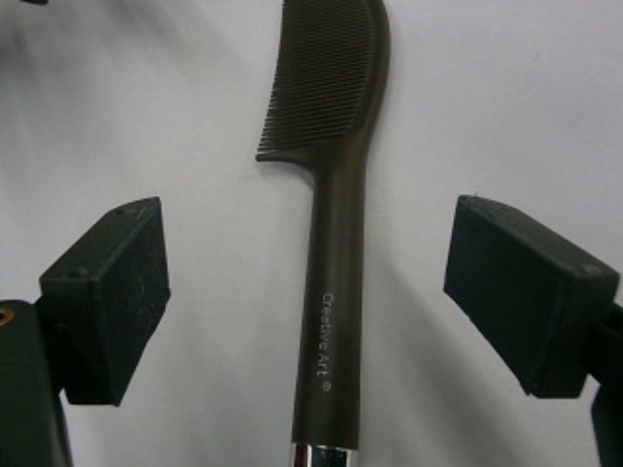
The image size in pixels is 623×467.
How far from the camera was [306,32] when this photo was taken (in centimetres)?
20.2

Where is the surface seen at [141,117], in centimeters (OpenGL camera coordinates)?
(-8.7, 5.9, -20.8)

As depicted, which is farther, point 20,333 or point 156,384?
point 156,384

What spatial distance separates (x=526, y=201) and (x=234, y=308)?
109mm

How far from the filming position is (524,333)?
82mm

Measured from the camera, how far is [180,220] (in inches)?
6.95

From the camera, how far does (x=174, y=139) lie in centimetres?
19.7

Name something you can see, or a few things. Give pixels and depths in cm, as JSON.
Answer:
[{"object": "comb", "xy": [324, 78], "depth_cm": 18.3}]

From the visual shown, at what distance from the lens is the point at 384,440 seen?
12.8 centimetres

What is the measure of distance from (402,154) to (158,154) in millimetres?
111

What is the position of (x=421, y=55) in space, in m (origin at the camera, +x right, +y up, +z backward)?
(0.047, 0.077, -0.186)

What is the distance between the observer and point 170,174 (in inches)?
7.41

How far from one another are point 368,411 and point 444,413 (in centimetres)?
2.2

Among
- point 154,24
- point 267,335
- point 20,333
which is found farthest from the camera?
point 154,24

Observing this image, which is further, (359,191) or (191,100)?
(191,100)

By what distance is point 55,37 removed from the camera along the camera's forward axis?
0.838ft

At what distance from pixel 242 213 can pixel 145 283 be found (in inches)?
3.46

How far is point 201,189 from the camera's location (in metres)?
0.181
